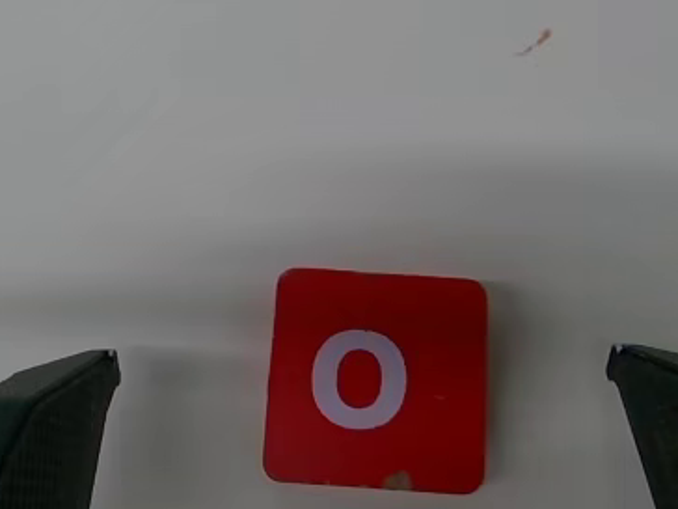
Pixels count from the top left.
Depth reading at the spot at pixel (x=230, y=260)?
1: 5 inches 2: 20 inches 3: 2 inches 4: 10 inches
1
Depth reading at the spot at pixel (x=507, y=396)?
1: 13 inches 2: 5 inches 3: 7 inches 4: 9 inches
2
Depth reading at the spot at pixel (x=310, y=401)?
1: 13 inches 2: 9 inches 3: 6 inches 4: 4 inches
4
